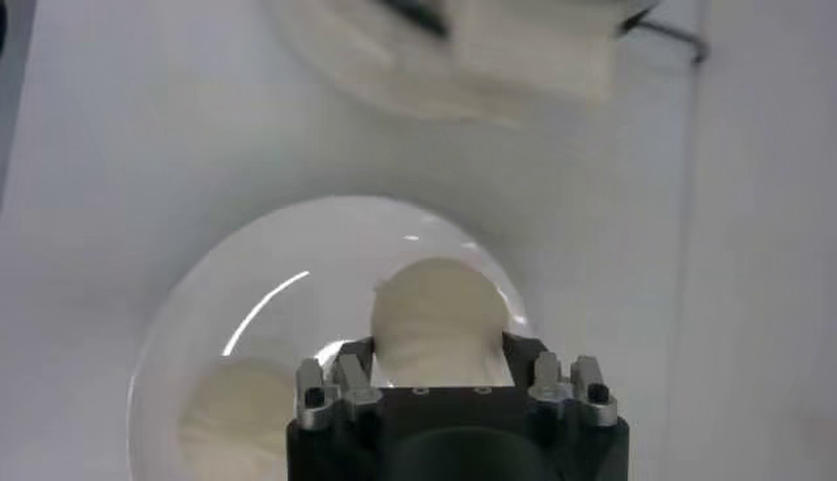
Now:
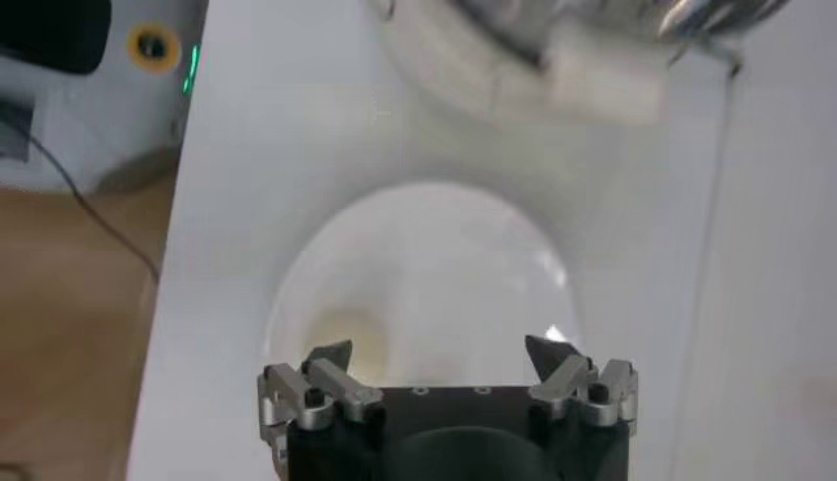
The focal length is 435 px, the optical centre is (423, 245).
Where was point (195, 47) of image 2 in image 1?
hidden
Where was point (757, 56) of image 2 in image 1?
[722, 43]
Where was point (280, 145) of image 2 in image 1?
[142, 152]
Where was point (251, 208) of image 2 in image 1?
[104, 234]
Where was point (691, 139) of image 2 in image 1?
[655, 135]
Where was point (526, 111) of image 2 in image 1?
[437, 95]
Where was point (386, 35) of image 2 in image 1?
[281, 14]
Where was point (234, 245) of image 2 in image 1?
[80, 283]
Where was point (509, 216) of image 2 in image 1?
[444, 231]
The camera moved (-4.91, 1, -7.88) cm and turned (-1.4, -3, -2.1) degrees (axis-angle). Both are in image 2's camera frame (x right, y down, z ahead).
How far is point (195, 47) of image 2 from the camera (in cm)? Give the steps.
Same point in image 1: hidden, so can't triangulate
Depth by eye ≈ 84.9 cm
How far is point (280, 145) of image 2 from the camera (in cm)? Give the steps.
Same point in image 1: (142, 152)
Lens distortion: small
Corrected for the turn = (142, 152) rotated by (1.4, 3, 2.1) degrees = (175, 134)
Disparity in x = 175 - 280 = -105 px
Pixels from centre = 175 - 423 = -248 px
Depth = (focal length × move right - pixels from centre × move ahead) / disparity = (435 × (-4.91) - (-248) × (-7.88)) / (-105) = (-2135.85 - 1954.24) / (-105) = -4090.09 / (-105) = 39.0 cm
